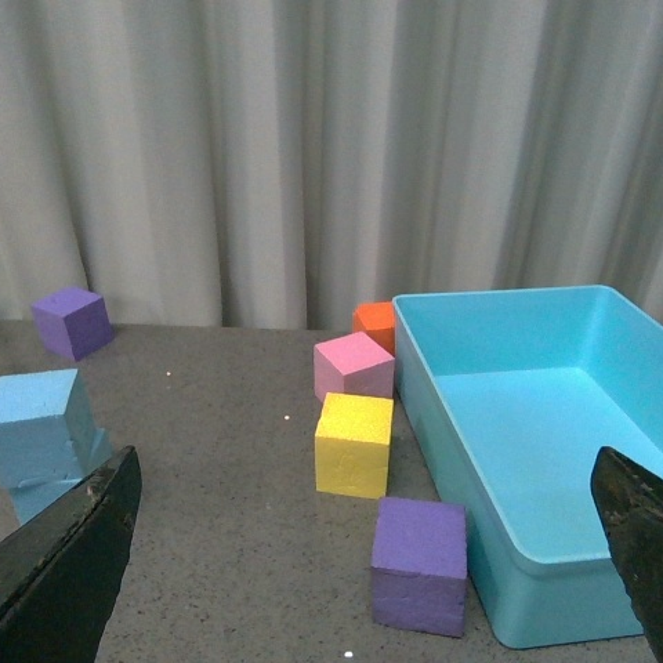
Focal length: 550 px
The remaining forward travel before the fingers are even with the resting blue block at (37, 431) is 21.3cm.
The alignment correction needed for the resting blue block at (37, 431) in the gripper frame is 19.3cm to the left and 17.1cm down.
